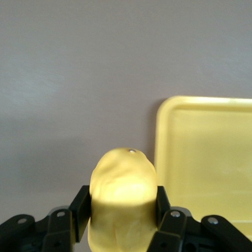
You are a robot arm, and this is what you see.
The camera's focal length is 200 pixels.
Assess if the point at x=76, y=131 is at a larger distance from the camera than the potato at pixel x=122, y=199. yes
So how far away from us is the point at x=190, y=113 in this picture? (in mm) The point at x=190, y=113 lies at roughly 353 millimeters from the camera.
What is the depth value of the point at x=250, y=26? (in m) Measured from the camera, the point at x=250, y=26 is 0.330 meters away.
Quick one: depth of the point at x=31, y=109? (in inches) From the lens, the point at x=31, y=109 is about 14.1 inches away.
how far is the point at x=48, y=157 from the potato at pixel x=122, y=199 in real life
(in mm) The estimated distance from the point at x=48, y=157 to the potato at pixel x=122, y=199 is 272 millimeters.
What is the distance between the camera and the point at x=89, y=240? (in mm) The depth of the point at x=89, y=240 is 148 millimeters.
